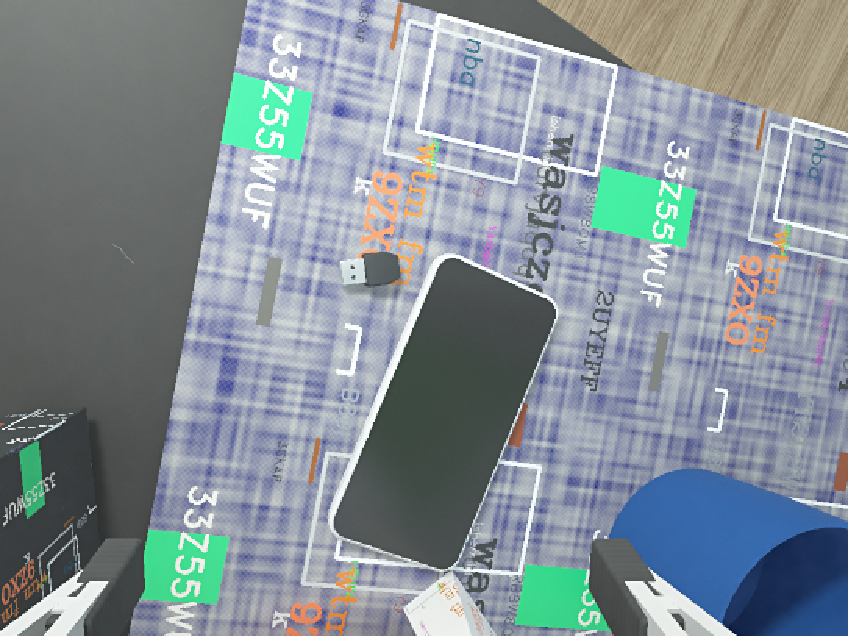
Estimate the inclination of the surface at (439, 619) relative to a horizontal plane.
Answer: 90°.
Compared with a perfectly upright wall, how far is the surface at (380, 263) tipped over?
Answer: 89°.
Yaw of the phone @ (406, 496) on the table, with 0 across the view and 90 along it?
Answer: 66°.
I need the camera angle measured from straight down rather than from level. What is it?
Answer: 17°.
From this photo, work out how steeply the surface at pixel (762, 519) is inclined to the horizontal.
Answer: 89°.
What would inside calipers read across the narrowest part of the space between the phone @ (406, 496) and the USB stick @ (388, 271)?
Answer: 14 mm.
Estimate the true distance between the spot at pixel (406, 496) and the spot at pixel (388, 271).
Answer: 114 mm.
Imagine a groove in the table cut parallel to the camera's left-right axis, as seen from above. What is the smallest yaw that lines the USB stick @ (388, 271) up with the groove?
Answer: 6°.
